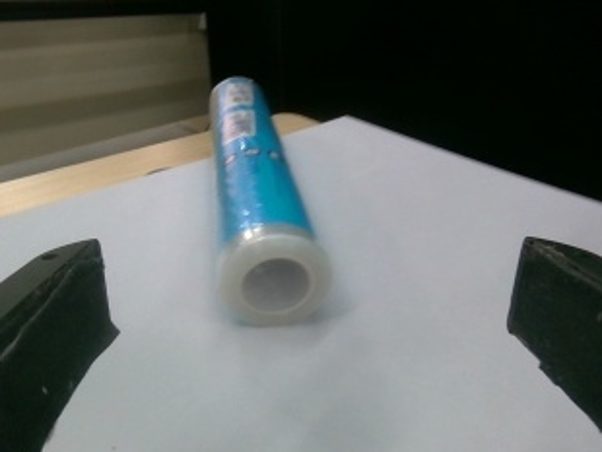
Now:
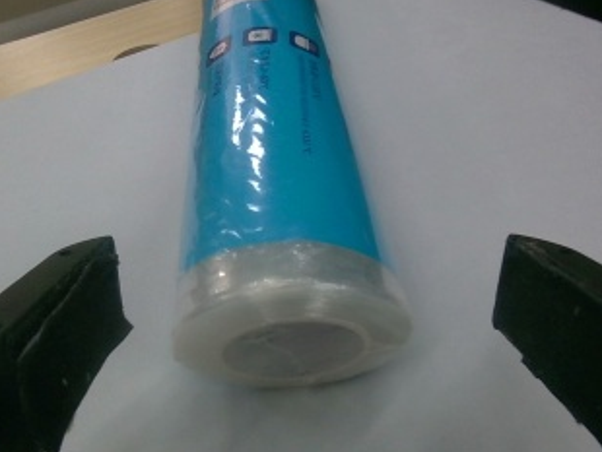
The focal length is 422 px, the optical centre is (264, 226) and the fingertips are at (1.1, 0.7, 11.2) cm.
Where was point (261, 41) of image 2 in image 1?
[252, 154]
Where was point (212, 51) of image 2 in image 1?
[226, 160]
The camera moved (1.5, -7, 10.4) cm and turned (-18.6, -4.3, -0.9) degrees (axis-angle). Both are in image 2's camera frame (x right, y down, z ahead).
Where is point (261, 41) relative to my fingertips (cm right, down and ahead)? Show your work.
Same point in image 1: (252, 154)
Lens distortion: small
With the camera's turn undone = (252, 154) rotated by (18.6, 4.3, 0.9) degrees = (287, -1)
Shift in y = -1 - 41 = -42 px
Pixels from centre = -1 - 226 = -227 px
Depth = (focal length × move down - pixels from centre × move ahead) / shift = (422 × (-7) - (-227) × 10.4) / (-42) = (-2954 - (-2360.8)) / (-42) = -593.2 / (-42) = 14.1 cm
Right of the camera = (x - centre x) × depth / focal length = (261 - 264) × 14.1 / 422 = -0.1 cm
Down from the camera = (y - centre y) × depth / focal length = (41 - 226) × 14.1 / 422 = -6.2 cm
Offset = (right, down, depth) - fingertips = (-0.1, -6.2, 14.1) - (1.1, 0.7, 11.2) = (-1.2, -6.9, 2.9) cm
If I closed now, would that point be between the fingertips? no
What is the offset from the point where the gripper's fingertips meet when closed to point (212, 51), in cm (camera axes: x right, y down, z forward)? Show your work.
Same point in image 1: (226, 160)
Lens distortion: small
With the camera's turn undone = (226, 160) rotated by (18.6, 4.3, 0.9) degrees = (258, 7)
Shift in x = 258 - 212 = 46 px
Pixels from centre = 258 - 264 = -6 px
Depth = (focal length × move right - pixels from centre × move ahead) / shift = (422 × 1.5 - (-6) × 10.4) / 46 = (633 - (-62.4)) / 46 = 695.4 / 46 = 15.1 cm
Right of the camera = (x - centre x) × depth / focal length = (212 - 264) × 15.1 / 422 = -1.9 cm
Down from the camera = (y - centre y) × depth / focal length = (51 - 226) × 15.1 / 422 = -6.3 cm
Offset = (right, down, depth) - fingertips = (-1.9, -6.3, 15.1) - (1.1, 0.7, 11.2) = (-3.0, -7.0, 3.9) cm
If I closed now, would that point be between the fingertips? no
